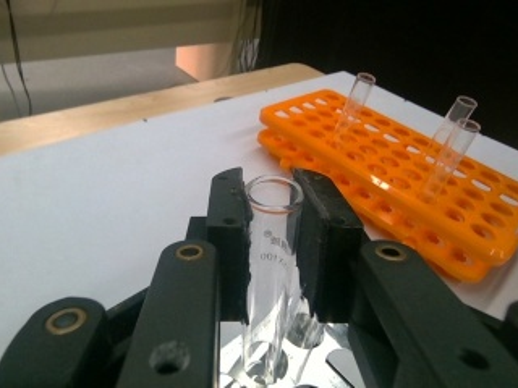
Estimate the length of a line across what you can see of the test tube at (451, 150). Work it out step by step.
True size ~ 6.8 cm
Opposite edges: (422, 199), (471, 119)
Apparent size = sqrt((471 - 422)**2 + (199 - 119)**2) = 94 px
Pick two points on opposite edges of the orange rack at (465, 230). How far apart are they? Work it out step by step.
True size ~ 23.6 cm
Opposite edges: (260, 117), (517, 245)
Apparent size = sqrt((517 - 260)**2 + (245 - 117)**2) = 287 px
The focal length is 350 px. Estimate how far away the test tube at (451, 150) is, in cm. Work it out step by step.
Distance from the camera = focal length * true size / apparent size = 350 * 6.8 / 94 = 25.3 cm
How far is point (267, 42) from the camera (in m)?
1.448
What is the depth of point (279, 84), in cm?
59.5
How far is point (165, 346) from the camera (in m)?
0.050
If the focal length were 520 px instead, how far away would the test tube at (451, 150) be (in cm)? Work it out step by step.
Distance from the camera = focal length * true size / apparent size = 520 * 6.8 / 94 = 37.6 cm
